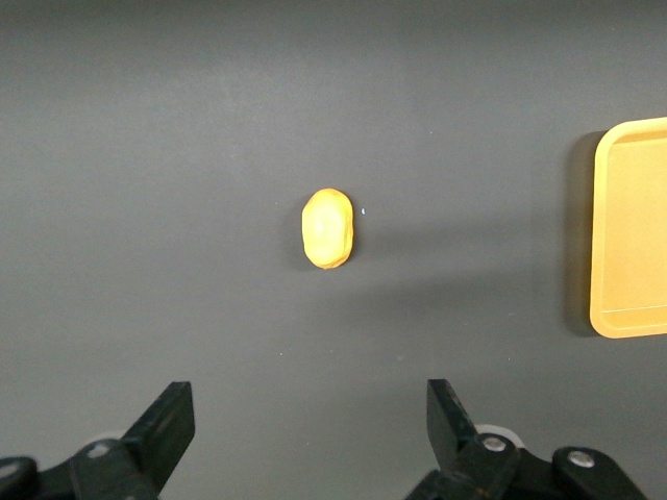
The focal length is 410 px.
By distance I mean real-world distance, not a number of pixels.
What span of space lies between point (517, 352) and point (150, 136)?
0.542 meters

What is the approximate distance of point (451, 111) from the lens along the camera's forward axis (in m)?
0.471

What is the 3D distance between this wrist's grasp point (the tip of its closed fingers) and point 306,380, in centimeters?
40.3

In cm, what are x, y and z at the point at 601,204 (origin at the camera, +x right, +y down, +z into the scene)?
(30.8, -5.8, 46.6)

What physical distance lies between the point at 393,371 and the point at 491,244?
0.212 metres

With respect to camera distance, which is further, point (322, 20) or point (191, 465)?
point (191, 465)

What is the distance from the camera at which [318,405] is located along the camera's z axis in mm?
559

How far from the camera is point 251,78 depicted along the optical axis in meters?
0.464

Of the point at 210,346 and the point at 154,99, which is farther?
the point at 210,346

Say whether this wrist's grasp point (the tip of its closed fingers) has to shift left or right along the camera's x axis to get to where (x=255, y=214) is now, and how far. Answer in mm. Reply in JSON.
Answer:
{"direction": "left", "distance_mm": 90}

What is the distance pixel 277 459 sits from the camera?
0.579 meters

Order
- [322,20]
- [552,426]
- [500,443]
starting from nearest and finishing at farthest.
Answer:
[500,443] → [322,20] → [552,426]

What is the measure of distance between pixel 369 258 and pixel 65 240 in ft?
1.267

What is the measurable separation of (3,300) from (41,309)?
0.049 meters

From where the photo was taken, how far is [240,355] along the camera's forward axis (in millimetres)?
542

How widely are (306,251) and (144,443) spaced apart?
1.180 ft

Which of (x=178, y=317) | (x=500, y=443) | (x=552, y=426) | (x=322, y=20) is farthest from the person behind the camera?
(x=552, y=426)

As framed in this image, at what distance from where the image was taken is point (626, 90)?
463mm

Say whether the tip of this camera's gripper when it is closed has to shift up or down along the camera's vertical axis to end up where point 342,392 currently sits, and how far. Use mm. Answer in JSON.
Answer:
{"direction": "down", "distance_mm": 127}

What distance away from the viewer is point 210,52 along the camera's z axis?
0.457 m

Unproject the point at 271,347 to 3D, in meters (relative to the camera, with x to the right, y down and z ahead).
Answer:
(-0.087, 0.124, 0.540)

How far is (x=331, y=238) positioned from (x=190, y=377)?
28.8 centimetres

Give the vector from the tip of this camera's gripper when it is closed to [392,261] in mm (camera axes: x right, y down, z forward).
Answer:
(81, -53, 349)

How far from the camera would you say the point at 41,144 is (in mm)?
480

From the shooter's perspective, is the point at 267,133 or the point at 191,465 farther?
the point at 191,465

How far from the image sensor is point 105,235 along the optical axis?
50.6 cm

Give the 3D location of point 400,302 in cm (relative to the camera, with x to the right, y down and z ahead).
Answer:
(8.3, 6.2, 52.5)
